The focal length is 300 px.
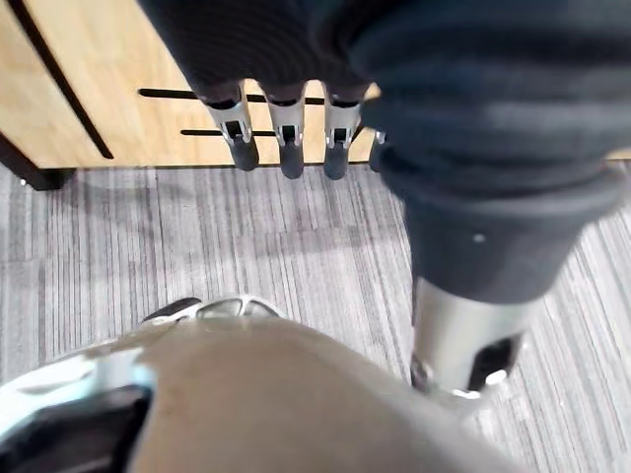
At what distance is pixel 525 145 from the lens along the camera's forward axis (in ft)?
0.169

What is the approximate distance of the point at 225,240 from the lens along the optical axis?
22.42 inches

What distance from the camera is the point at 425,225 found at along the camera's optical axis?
65 mm

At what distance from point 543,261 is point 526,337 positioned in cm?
79.6

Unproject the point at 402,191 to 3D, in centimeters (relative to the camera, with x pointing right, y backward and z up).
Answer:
(1.8, -6.7, 1.2)

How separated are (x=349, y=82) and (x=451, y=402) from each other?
9.7 cm

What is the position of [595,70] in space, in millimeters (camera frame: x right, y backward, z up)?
(41, -45, 26)

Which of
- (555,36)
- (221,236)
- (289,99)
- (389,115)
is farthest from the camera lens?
(221,236)

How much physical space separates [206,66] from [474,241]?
0.285 ft

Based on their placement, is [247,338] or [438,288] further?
[247,338]

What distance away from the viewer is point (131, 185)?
1.830 ft

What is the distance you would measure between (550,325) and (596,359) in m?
0.164

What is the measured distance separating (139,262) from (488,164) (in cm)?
59.5

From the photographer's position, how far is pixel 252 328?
5.95 inches

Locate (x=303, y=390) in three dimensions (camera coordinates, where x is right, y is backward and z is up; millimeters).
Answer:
(-7, -94, -46)

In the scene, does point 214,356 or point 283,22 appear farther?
point 214,356

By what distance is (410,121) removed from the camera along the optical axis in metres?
0.061

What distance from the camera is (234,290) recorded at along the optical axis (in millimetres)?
547

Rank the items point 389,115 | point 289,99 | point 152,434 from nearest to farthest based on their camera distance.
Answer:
point 389,115
point 152,434
point 289,99

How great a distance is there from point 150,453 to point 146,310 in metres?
0.494

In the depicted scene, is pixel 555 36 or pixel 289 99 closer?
pixel 555 36

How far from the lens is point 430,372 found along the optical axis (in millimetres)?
80

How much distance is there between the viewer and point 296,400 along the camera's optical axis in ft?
0.292
